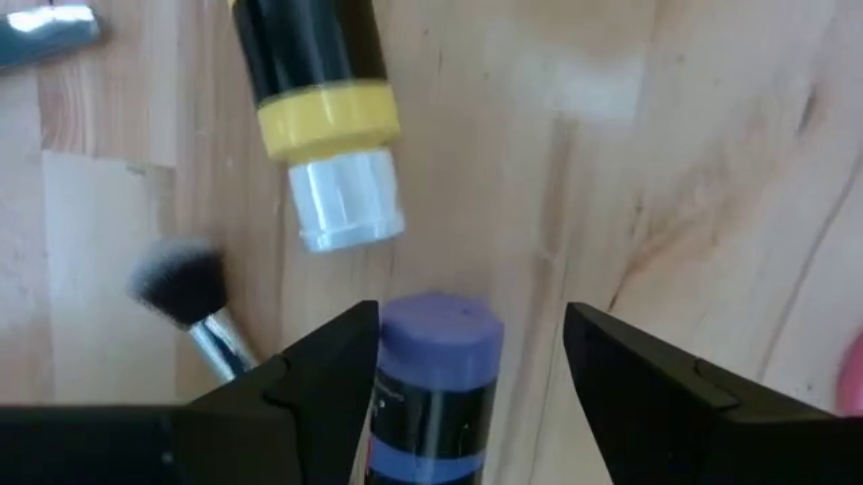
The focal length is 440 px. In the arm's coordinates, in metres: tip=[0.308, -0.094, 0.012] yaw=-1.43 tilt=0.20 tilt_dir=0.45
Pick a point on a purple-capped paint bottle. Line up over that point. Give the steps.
Purple-capped paint bottle: pixel (432, 371)
Where the gripper would land: (472, 297)
Gap right in the image ≈ -0.010 m
Gap up in the image ≈ -0.008 m
Image right, in the arm's axes = (cos(yaw), sin(yaw)) = (cos(-1.43), sin(-1.43)) = (0.140, -0.990)
Image up, in the arm's axes = (-sin(yaw), cos(yaw)) = (0.990, 0.140)
Move = gap right × image right + gap up × image up = -0.010 × (0.140, -0.990) + (-0.008) × (0.990, 0.140) = (-0.009, 0.009) m
Target = tip + move = (0.308, -0.094) + (-0.009, 0.009) = (0.299, -0.085) m
Distance to move = √((-0.009)² + 0.009²) = 0.013 m
Lined up to begin with (within 0.02 m)? 0.013 < 0.02, so yes
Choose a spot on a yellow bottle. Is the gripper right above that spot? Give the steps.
Yellow bottle: pixel (317, 109)
Where the gripper would land: (472, 297)
Gap right in the image ≈ -0.035 m
Gap up in the image ≈ 0.049 m
Image right, in the arm's axes = (cos(yaw), sin(yaw)) = (cos(-1.43), sin(-1.43)) = (0.140, -0.990)
Image up, in the arm's axes = (-sin(yaw), cos(yaw)) = (0.990, 0.140)
Move = gap right × image right + gap up × image up = -0.035 × (0.140, -0.990) + 0.049 × (0.990, 0.140) = (0.044, 0.042) m
Target = tip + move = (0.308, -0.094) + (0.044, 0.042) = (0.352, -0.052) m
Distance to move = √(0.044² + 0.042²) = 0.061 m
Lined up (within 0.02 m)? 0.061 ≥ 0.02, so no
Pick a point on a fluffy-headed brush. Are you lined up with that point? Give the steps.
Fluffy-headed brush: pixel (182, 291)
Where the gripper would land: (472, 297)
Gap right in the image ≈ -0.088 m
Gap up in the image ≈ 0.000 m
Image right, in the arm's axes = (cos(yaw), sin(yaw)) = (cos(-1.43), sin(-1.43)) = (0.140, -0.990)
Image up, in the arm's axes = (-sin(yaw), cos(yaw)) = (0.990, 0.140)
Move = gap right × image right + gap up × image up = -0.088 × (0.140, -0.990) + 0.000 × (0.990, 0.140) = (-0.012, 0.087) m
Target = tip + move = (0.308, -0.094) + (-0.012, 0.087) = (0.296, -0.007) m
Distance to move = √((-0.012)² + 0.087²) = 0.088 m
Lined up (within 0.02 m)? 0.088 ≥ 0.02, so no
